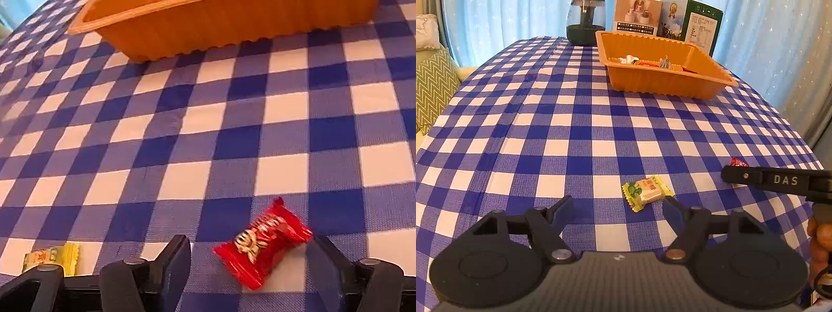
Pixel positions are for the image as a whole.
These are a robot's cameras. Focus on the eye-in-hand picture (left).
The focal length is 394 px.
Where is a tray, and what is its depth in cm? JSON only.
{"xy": [228, 18], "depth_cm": 29.4}
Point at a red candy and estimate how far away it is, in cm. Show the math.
Pixel: (265, 243)
Endpoints: (231, 274), (295, 214)
Size in pixels = sqrt((295 - 231)^2 + (274 - 214)^2) = 88 px
Real size: about 3.8 cm
Distance from the camera = focal length * real size / size in pixels = 394 * 3.8 / 88 = 17.0 cm
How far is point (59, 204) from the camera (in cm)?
23.9
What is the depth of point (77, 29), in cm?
28.7
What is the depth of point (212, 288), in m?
0.172
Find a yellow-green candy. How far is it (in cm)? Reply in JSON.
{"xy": [53, 255], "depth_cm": 19.6}
